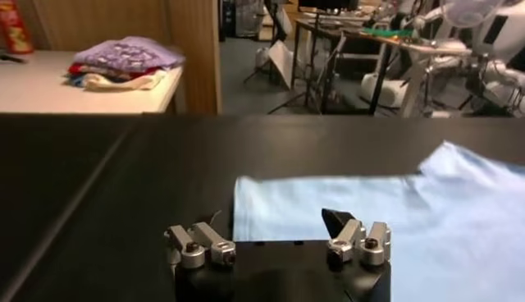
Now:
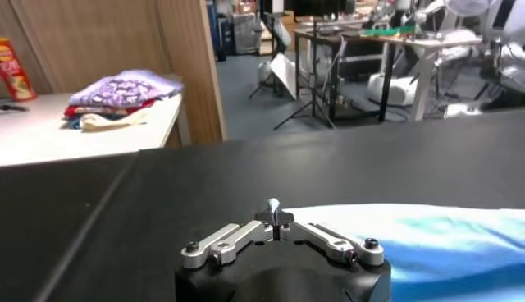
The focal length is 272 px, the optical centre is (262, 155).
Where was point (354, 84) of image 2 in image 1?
[348, 81]
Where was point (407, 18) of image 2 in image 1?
[406, 22]
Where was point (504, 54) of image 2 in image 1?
[488, 68]
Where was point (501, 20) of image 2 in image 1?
[491, 37]
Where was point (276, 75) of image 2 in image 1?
[274, 62]
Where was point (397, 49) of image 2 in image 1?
[393, 52]
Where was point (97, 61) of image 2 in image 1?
[98, 23]
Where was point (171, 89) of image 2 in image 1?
[174, 60]
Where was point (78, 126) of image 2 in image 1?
[80, 84]
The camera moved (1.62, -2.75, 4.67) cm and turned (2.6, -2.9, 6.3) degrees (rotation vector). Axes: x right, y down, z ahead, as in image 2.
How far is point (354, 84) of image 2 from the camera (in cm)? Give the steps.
In image 1: (348, 81)
Lens distortion: small
Corrected for the turn = (348, 81) rotated by (-2.6, 2.9, -6.3) degrees = (354, 83)
Shift in y = 83 − 84 = -1 px, too small to triangulate
Depth by eye ≈ 350.4 cm
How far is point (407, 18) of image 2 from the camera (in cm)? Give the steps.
In image 1: (406, 22)
Lens distortion: small
Corrected for the turn = (406, 22) rotated by (-2.6, 2.9, -6.3) degrees = (406, 18)
Shift in x = 406 − 407 = -1 px, too small to triangulate
Depth by eye ≈ 239.5 cm
